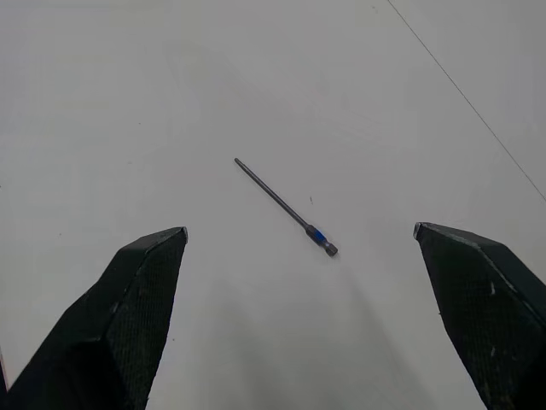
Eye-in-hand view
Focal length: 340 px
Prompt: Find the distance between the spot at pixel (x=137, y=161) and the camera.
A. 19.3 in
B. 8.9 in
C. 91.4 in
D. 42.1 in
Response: B

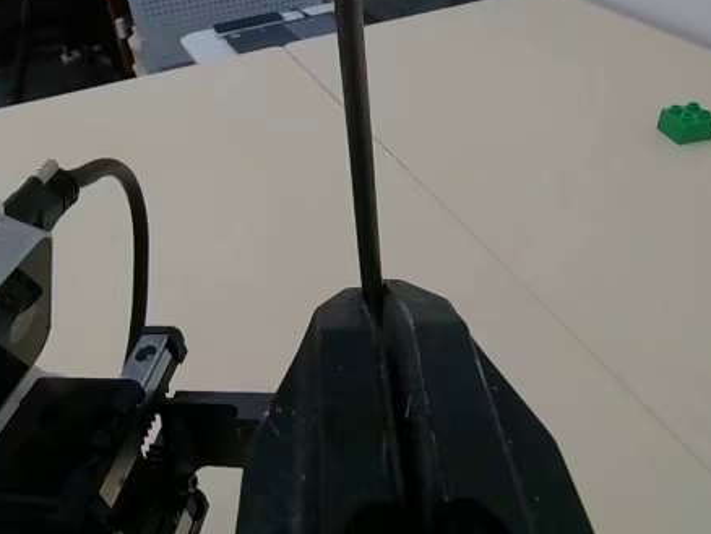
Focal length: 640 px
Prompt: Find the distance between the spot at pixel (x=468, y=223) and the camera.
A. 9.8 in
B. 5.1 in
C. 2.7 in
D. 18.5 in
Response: D

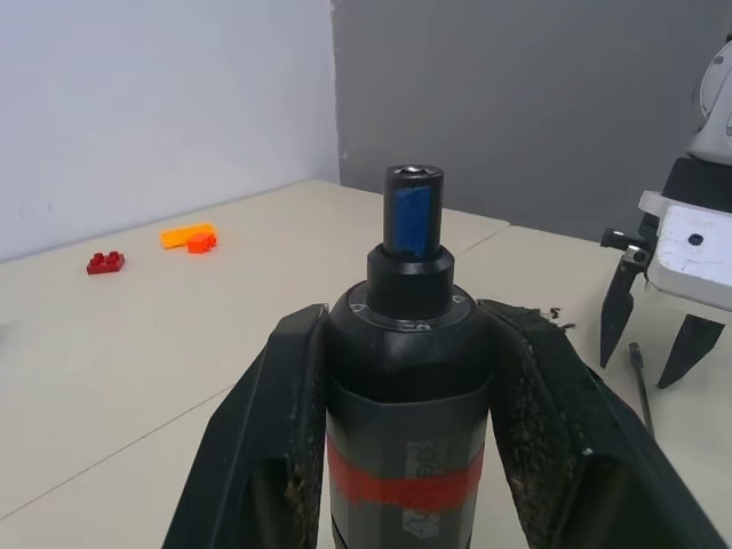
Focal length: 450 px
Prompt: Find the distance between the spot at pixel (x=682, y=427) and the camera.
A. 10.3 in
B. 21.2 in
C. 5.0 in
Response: A

